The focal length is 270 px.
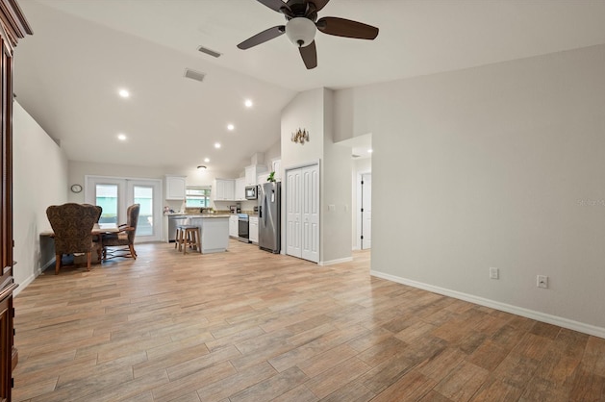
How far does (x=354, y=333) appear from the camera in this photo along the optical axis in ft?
7.60

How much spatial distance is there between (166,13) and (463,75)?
362 cm

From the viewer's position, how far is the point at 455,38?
8.99 feet

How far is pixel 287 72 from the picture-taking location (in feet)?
14.7

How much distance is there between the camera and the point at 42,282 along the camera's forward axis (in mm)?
3806

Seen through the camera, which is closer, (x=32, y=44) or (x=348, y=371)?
(x=348, y=371)

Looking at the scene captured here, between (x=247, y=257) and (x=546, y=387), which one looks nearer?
(x=546, y=387)

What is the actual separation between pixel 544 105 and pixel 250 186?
7.12 meters

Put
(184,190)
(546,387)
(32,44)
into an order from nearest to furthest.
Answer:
(546,387)
(32,44)
(184,190)

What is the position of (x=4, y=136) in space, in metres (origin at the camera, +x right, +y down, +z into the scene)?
(-1.47, -0.32, 1.32)

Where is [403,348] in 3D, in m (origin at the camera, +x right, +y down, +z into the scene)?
(0.79, 1.16, 2.07)

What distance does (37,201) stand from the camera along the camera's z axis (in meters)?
4.33

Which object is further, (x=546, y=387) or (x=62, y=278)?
(x=62, y=278)

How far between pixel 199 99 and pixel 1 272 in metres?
5.13

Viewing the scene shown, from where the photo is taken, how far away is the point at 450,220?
10.9 feet

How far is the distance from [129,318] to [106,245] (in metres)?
3.35

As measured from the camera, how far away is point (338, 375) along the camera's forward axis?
1751 millimetres

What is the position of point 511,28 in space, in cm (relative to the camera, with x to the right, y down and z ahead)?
(190, -157, 243)

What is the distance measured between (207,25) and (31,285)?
4204 millimetres

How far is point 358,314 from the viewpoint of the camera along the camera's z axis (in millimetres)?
2719

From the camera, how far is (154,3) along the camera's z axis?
3.01 metres

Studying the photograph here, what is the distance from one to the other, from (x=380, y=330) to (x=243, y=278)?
91.4 inches

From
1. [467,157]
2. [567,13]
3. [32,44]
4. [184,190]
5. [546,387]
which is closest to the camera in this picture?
[546,387]
